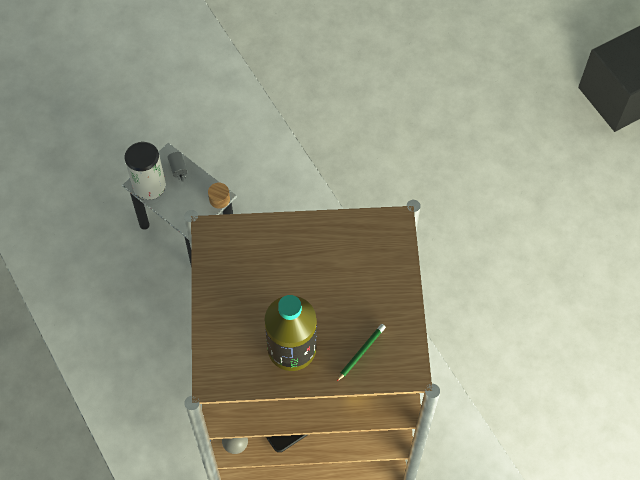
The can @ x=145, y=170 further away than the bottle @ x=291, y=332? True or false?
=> true
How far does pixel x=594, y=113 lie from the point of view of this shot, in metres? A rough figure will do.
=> That's 3.7 m.
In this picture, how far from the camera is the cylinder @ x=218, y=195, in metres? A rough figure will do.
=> About 2.3 m.
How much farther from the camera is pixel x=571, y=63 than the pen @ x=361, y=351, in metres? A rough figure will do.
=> Pixel x=571, y=63 sits 2.1 m further back.
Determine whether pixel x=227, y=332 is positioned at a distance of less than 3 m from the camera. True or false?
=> true
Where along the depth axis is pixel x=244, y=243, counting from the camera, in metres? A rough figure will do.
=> I'd estimate 1.7 m.
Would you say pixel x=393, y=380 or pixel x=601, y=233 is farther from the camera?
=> My answer is pixel x=601, y=233.
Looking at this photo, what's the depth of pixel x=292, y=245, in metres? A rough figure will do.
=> The camera is 1.7 m from pixel x=292, y=245.
